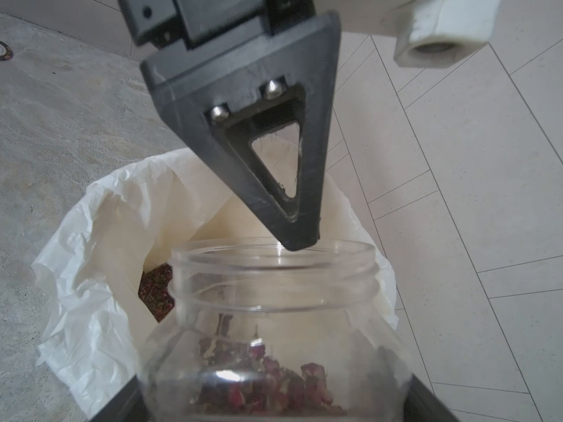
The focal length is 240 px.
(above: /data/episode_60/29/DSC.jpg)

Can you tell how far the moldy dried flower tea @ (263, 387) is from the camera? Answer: 5.5 cm
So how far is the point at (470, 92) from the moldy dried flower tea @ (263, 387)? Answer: 48.4 cm
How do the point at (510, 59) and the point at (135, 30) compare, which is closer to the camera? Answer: The point at (135, 30)
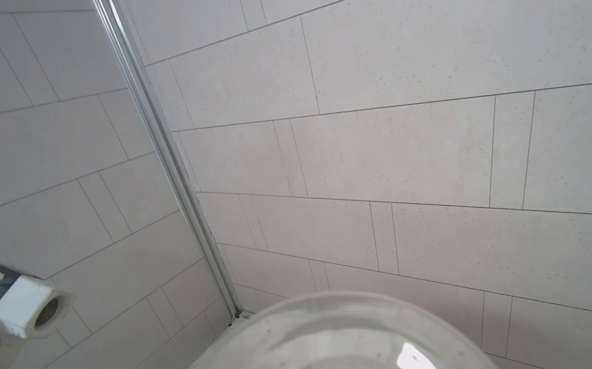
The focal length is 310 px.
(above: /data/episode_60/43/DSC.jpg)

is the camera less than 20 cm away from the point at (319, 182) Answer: No
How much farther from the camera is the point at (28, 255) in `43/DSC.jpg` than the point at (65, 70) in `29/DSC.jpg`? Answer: 10.8 cm
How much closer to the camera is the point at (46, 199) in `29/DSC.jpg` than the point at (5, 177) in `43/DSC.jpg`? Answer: 19.9 cm
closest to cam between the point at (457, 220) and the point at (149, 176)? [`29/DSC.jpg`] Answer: The point at (149, 176)
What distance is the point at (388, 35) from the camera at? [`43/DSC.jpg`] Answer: 37.4 cm
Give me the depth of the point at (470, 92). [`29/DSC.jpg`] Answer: 38.1 cm
